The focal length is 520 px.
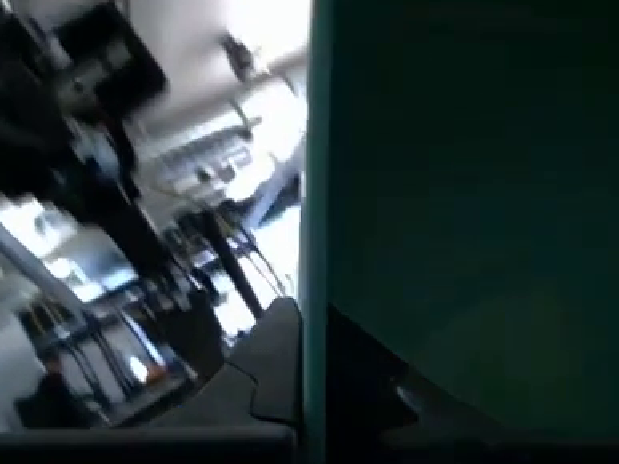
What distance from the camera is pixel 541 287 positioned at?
169mm

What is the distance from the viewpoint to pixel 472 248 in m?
0.167

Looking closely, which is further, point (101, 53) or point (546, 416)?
point (101, 53)

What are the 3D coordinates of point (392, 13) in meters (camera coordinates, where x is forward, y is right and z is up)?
(0.170, 0.026, 0.070)

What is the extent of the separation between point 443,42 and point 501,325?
92mm

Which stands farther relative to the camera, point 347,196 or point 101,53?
point 101,53

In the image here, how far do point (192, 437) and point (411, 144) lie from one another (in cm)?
14.3

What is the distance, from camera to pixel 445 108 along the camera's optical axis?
17.1cm

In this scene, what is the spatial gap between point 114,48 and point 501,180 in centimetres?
22.8

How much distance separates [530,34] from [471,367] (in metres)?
0.110

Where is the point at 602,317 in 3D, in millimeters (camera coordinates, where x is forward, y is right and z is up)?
(171, 91, -27)

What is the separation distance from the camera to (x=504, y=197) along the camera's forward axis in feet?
0.560

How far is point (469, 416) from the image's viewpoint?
2.49 inches

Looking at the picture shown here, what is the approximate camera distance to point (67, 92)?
284 millimetres

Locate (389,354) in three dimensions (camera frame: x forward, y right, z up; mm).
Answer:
(80, 12, -18)

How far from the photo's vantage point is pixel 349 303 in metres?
0.159

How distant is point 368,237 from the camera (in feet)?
0.531

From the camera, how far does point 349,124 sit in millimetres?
165

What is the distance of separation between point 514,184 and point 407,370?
0.114m

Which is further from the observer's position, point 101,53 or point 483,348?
point 101,53

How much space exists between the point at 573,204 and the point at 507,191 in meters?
0.022
